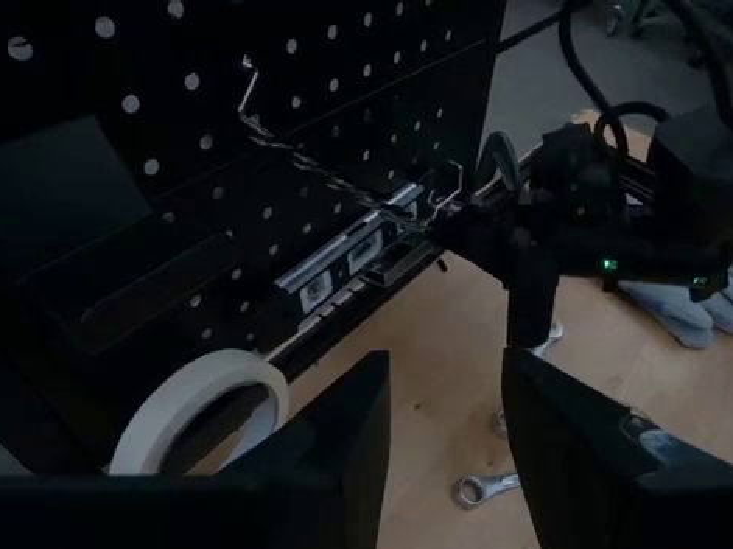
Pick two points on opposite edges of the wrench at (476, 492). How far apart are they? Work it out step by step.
Real span ≈ 4.2 cm
Endpoints: (453, 494), (507, 490)
Apparent span = √((507 - 453)² + (494 - 490)²) = 54 px
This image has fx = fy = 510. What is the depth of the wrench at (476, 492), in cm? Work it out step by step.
Distance = focal length · real span / apparent span = 510 · 4.2 / 54 = 39.7 cm
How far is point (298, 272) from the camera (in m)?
0.363
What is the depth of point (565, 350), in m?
0.474
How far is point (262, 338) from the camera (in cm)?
36.8
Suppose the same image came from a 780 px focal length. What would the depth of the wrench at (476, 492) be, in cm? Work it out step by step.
Distance = focal length · real span / apparent span = 780 · 4.2 / 54 = 60.7 cm
